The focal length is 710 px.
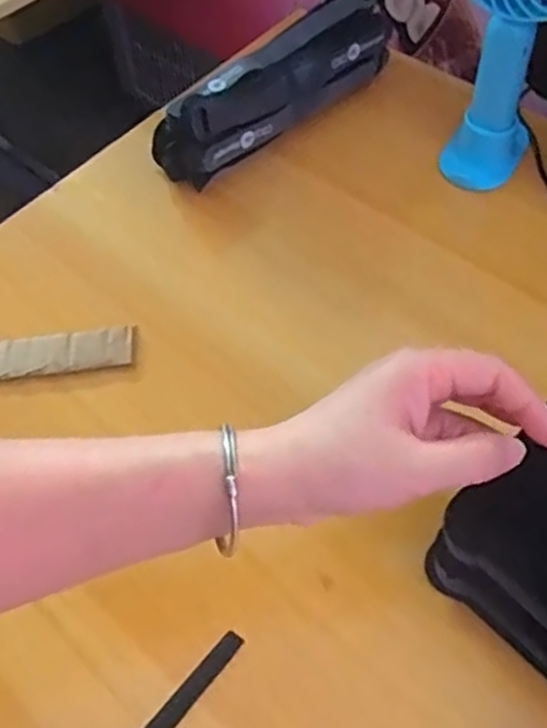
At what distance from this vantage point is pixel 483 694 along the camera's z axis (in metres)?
0.357

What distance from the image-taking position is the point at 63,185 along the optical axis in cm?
53.8

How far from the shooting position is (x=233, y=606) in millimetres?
370

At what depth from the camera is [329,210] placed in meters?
0.509

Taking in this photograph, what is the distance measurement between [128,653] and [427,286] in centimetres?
28.3

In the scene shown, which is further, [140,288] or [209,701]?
[140,288]

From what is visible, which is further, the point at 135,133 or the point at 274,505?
the point at 135,133

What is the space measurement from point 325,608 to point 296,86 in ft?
1.186

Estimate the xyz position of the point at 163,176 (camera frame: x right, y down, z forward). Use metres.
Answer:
(-0.085, -0.146, 0.542)

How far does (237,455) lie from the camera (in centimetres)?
29.0

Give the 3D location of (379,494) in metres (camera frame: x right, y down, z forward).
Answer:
(0.042, 0.052, 0.290)

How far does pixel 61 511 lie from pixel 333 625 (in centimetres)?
15.9

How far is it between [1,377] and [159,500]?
0.203 meters

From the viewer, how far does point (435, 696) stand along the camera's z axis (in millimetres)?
356

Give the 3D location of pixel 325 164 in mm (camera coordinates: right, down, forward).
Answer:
(41, -156, 540)

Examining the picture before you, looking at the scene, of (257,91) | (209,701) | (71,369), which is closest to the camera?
(209,701)

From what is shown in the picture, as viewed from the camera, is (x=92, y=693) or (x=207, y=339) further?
(x=207, y=339)

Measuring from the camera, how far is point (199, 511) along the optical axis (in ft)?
0.971

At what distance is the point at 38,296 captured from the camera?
53.4 cm

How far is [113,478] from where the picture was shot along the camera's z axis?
0.933 ft

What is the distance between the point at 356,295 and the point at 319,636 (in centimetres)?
21.1

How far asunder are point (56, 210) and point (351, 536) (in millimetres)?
328

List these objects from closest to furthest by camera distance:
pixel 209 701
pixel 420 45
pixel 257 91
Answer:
pixel 209 701
pixel 257 91
pixel 420 45
